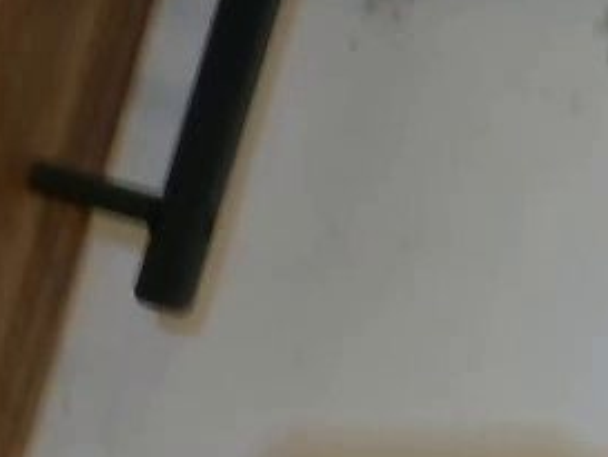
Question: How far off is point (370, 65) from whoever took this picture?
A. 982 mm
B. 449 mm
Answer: B

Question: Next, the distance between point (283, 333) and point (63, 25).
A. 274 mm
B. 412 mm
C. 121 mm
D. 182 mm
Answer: C

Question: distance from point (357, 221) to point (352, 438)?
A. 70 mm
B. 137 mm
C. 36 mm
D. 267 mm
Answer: A

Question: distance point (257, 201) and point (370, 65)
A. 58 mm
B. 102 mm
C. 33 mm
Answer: A

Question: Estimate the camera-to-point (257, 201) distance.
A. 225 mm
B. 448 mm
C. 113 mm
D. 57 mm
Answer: B

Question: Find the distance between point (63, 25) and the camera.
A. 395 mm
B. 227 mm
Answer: A

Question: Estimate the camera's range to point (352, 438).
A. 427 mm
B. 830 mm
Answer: A

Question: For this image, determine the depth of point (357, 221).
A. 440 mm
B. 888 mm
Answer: A

